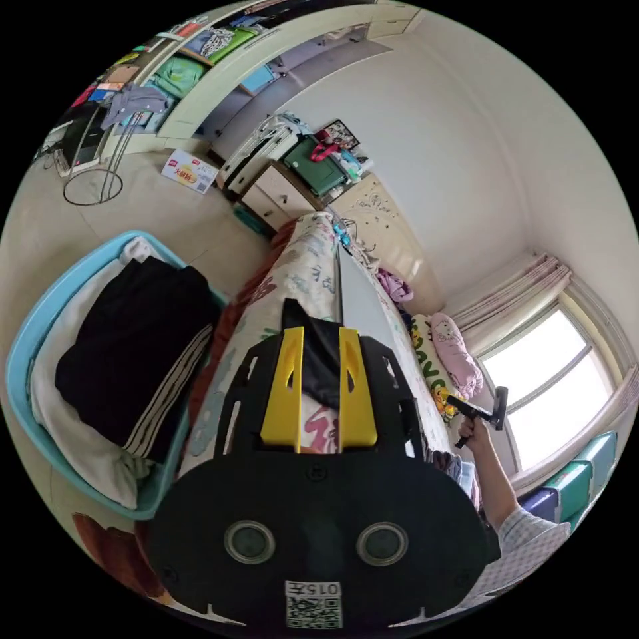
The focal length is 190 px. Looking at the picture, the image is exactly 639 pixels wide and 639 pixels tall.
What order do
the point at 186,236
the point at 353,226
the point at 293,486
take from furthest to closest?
the point at 353,226
the point at 186,236
the point at 293,486

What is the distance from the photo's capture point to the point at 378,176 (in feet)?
4.443

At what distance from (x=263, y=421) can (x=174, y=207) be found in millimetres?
1212

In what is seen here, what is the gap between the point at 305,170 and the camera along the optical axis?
113.0 centimetres

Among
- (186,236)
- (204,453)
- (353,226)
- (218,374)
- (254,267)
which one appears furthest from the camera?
(353,226)

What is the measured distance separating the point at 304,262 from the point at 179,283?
1.122ft

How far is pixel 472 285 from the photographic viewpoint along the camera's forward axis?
6.650 feet

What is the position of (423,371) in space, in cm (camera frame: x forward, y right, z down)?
(133.1, 79.2, 36.3)

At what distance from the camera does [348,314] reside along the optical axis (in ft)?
1.676

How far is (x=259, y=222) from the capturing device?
1204mm

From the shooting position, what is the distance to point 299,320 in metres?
0.321

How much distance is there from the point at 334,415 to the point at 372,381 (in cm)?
20.9

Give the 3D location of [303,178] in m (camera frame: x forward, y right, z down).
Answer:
(1.192, -0.148, -1.138)

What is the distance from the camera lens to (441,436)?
0.875 meters

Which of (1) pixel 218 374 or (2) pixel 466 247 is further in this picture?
(2) pixel 466 247

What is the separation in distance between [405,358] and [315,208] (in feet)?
3.699

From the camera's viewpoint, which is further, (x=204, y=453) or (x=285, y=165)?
(x=285, y=165)

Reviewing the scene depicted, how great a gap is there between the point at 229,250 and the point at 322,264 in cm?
62.2

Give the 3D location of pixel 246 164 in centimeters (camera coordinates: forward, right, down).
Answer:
(96.5, -53.9, -113.2)

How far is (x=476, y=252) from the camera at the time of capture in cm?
172.2

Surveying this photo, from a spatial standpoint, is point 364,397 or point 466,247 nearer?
point 364,397

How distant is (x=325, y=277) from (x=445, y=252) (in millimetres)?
1972

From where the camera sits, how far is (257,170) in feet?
3.308
